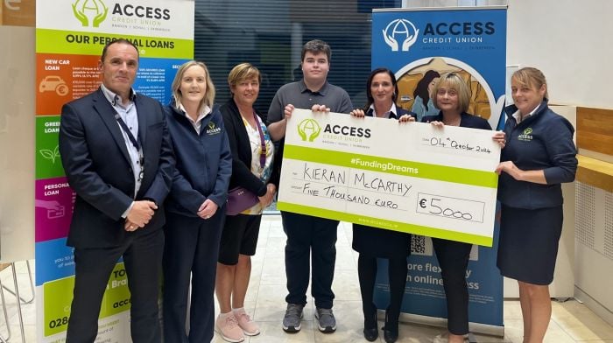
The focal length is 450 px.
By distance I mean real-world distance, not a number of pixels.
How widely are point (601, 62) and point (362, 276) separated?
89.8 inches

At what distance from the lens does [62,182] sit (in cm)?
220

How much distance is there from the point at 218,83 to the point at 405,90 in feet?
10.5

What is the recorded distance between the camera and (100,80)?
2.28 meters

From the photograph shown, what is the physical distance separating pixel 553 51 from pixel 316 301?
286 centimetres

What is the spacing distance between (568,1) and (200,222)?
331 cm

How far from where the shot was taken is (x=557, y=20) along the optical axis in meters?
3.73

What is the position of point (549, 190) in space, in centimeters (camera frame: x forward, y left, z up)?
(226, -122, -9)

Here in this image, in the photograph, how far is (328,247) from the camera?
9.29 feet

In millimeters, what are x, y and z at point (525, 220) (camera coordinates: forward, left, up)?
(2305, -1118, -248)

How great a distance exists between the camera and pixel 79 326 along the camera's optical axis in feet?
6.68

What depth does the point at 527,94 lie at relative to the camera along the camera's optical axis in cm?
224

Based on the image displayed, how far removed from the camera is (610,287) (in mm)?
3051

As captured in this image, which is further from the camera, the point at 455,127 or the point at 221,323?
the point at 221,323

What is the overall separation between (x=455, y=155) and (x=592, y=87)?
68.9 inches

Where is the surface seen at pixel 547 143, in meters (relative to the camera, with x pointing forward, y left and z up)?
(2.21, -1.18, 0.13)

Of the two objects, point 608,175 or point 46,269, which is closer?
point 46,269

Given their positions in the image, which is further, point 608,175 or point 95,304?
point 608,175

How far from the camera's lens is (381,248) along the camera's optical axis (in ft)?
8.54

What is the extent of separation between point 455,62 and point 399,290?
4.62 feet

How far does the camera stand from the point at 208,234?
2.34 meters
